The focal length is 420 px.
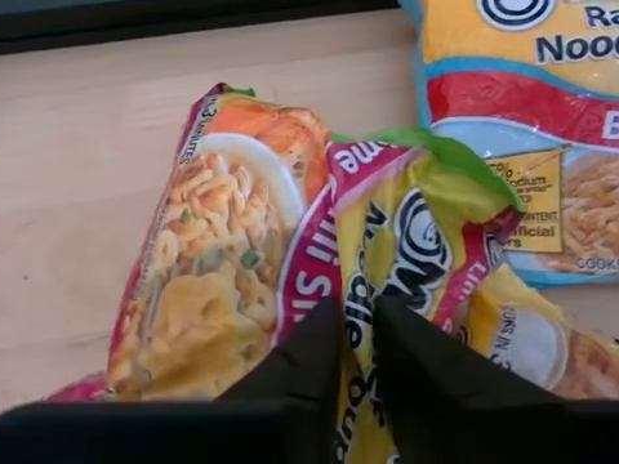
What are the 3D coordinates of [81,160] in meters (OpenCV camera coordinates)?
(-0.078, -0.025, 0.144)

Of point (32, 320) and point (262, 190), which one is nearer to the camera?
point (262, 190)

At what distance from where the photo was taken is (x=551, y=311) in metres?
0.114

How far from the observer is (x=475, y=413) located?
0.171 ft

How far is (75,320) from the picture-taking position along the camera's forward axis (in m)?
0.133

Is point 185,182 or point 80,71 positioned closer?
point 185,182

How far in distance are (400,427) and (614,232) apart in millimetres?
97

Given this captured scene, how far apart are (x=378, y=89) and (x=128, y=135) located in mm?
91

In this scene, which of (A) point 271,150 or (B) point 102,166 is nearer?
(A) point 271,150

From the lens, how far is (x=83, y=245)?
0.452 ft

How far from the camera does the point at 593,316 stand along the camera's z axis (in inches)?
5.50

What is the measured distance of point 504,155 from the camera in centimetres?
13.3

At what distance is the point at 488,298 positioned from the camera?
11.4cm

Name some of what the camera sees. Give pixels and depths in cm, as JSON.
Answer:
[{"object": "table", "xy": [29, 193], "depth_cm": 14.0}, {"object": "larger beef ramen packet", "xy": [582, 129], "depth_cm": 12.9}]

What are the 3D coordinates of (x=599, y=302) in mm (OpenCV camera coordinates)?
(100, 24, 141)

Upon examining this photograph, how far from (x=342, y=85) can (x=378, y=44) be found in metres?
0.023

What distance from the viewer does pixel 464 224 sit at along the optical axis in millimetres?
114

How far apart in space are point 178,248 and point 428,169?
69 millimetres
